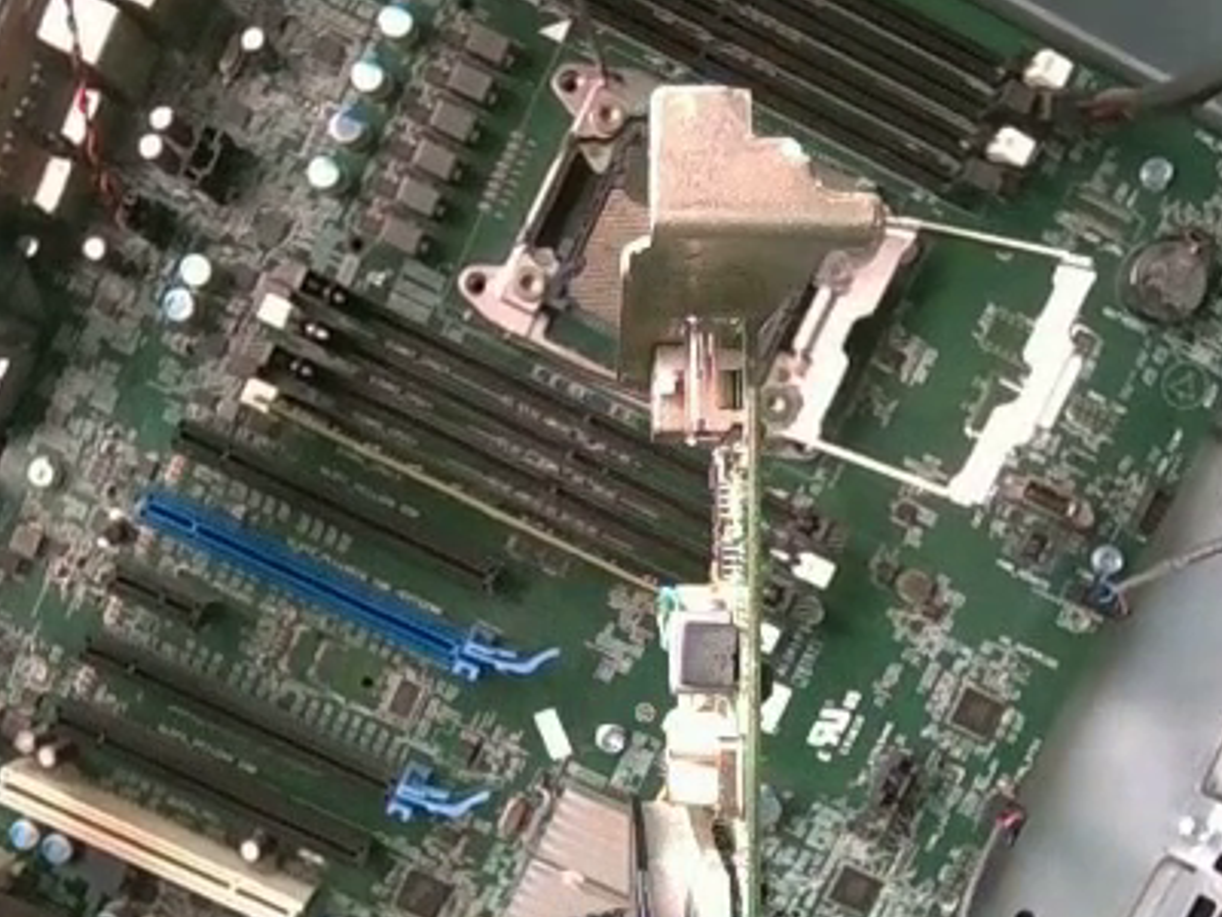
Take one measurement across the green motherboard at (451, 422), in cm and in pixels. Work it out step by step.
Actual size ≈ 28.2 cm
Opposite edges: (101, 264), (1070, 702)
Size in pixels = √((1070 − 101)² + (702 − 264)²) = 1063 px
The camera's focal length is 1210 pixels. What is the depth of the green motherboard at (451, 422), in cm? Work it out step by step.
Distance from the camera = focal length × actual size ÷ size in pixels = 1210 × 28.2 ÷ 1063 = 32.1 cm
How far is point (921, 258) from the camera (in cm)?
31.3
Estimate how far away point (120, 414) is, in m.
0.314
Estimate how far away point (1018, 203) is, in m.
0.312
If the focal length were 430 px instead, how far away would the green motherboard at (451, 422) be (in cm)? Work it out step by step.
Distance from the camera = focal length × actual size ÷ size in pixels = 430 × 28.2 ÷ 1063 = 11.4 cm
